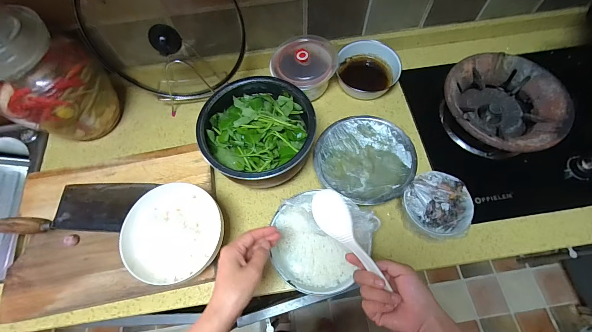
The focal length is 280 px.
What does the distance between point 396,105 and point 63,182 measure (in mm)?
788

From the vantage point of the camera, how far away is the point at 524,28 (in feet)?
2.680

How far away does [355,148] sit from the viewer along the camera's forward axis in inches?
24.59

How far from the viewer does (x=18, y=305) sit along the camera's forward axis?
520 mm

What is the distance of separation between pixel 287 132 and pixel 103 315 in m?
0.504

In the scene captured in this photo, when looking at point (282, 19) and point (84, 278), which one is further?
point (282, 19)

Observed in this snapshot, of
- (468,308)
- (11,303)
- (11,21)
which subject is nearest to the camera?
(11,21)

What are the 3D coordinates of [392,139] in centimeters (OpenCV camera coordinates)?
(21.1, -5.8, 61.9)

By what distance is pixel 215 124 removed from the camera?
606mm

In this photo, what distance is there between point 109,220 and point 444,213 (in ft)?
2.154

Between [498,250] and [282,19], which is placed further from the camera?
[282,19]

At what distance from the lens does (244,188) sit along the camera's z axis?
63.3 cm

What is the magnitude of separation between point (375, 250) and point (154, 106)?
2.075ft

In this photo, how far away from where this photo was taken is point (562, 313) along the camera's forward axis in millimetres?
1295

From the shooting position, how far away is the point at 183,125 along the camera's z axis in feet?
2.321

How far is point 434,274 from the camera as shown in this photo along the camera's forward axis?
4.553ft

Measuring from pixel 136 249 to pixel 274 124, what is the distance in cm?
33.9

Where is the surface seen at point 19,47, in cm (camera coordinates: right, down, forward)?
(-47.4, -20.4, 48.5)

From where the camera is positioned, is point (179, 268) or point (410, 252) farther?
point (410, 252)

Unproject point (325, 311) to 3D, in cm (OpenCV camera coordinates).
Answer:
(12.9, 64.1, 124.3)

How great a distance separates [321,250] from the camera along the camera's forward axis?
0.549 metres

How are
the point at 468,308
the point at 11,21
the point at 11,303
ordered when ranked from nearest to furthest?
the point at 11,21, the point at 11,303, the point at 468,308

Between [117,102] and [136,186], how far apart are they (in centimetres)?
22.7
